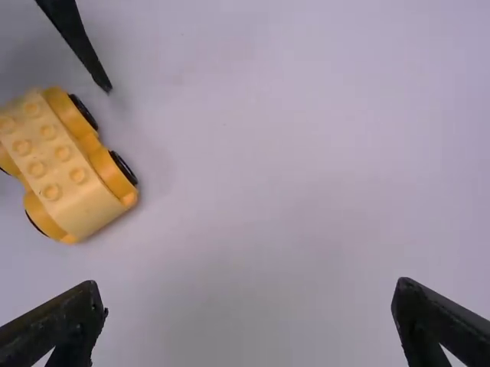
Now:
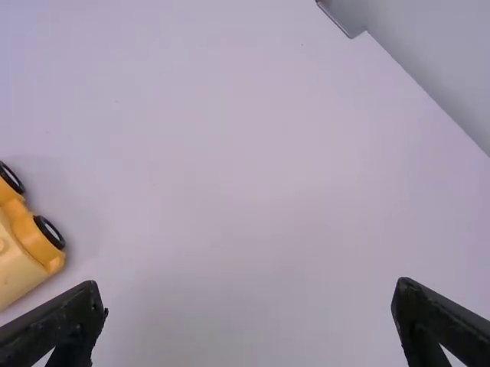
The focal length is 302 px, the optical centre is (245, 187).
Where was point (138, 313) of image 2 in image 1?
[208, 254]
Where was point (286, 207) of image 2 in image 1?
[366, 155]
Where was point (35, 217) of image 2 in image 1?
[110, 152]
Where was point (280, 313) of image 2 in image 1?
[354, 267]
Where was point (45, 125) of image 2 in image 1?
[115, 60]
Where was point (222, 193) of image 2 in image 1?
[295, 137]
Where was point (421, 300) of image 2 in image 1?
on the gripper
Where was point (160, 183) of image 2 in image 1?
[230, 123]
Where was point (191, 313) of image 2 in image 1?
[260, 259]
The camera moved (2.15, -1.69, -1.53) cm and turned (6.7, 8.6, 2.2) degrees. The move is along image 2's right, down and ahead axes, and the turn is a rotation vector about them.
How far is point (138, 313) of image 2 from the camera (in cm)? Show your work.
Match in image 1: (208, 254)
Lens distortion: small
Corrected for the turn = (208, 254) rotated by (-6.7, -8.6, -2.2) degrees = (162, 297)
Shift in x = 162 - 138 = 24 px
Pixels from centre = 162 - 245 = -83 px
Depth = (focal length · move right - pixels from centre · move ahead) / shift = (302 · 2.15 - (-83) · (-1.53)) / 24 = (649.3 - 126.99) / 24 = 522.31 / 24 = 21.8 cm
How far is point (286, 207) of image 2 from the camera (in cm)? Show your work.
Match in image 1: (366, 155)
Lens distortion: small
Corrected for the turn = (366, 155) rotated by (-6.7, -8.6, -2.2) degrees = (315, 188)
Shift in x = 315 - 286 = 29 px
Pixels from centre = 315 - 245 = 70 px
Depth = (focal length · move right - pixels from centre · move ahead) / shift = (302 · 2.15 - 70 · (-1.53)) / 29 = (649.3 - (-107.1)) / 29 = 756.4 / 29 = 26.1 cm
